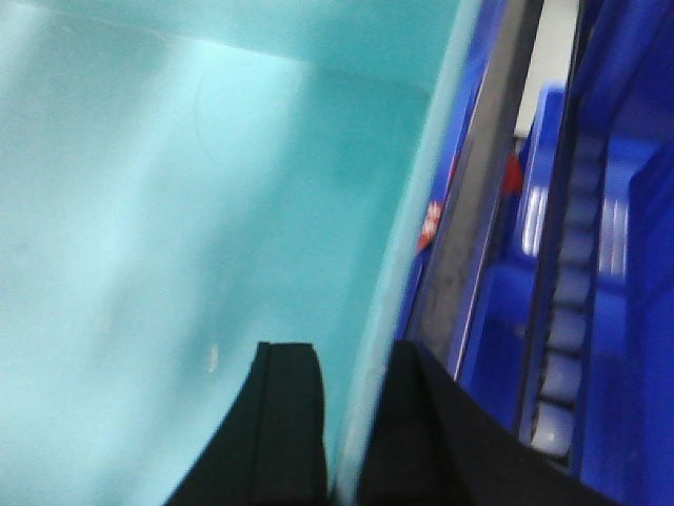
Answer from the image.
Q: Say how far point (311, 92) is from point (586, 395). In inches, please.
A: 11.0
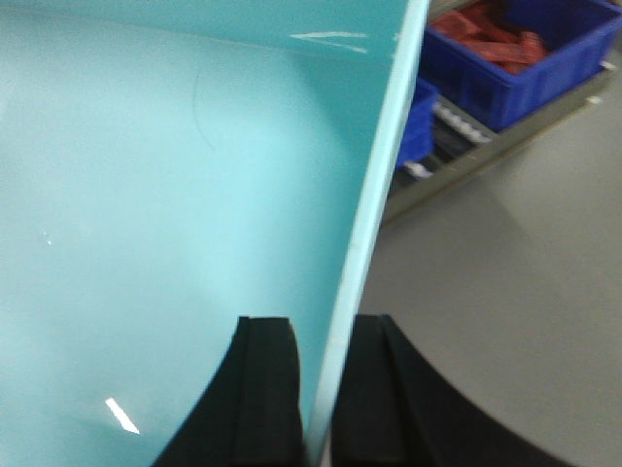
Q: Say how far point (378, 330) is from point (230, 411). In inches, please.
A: 1.4
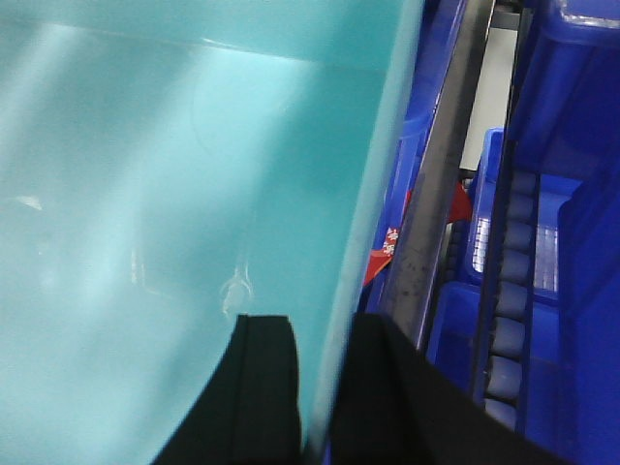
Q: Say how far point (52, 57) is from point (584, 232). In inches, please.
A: 15.6
